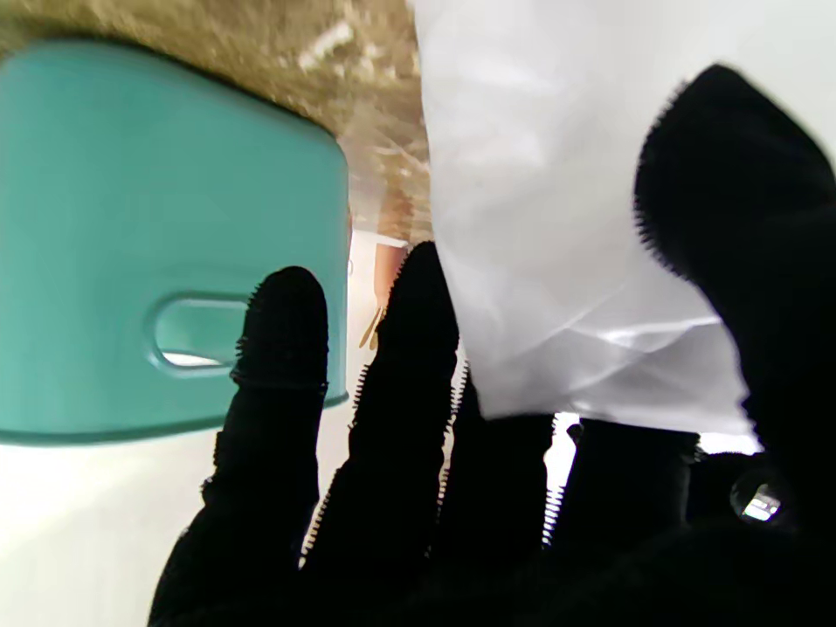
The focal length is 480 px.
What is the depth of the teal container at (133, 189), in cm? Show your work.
Actual span ≈ 14.5 cm
Edge pixels: (136, 50), (136, 437)
Span in pixels = 437 - 50 = 387 px
Distance from the camera = focal length × actual span / span in pixels = 480 × 14.5 / 387 = 18.0 cm
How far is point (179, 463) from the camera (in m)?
0.536
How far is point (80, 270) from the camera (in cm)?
16.3
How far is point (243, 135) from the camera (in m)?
0.208
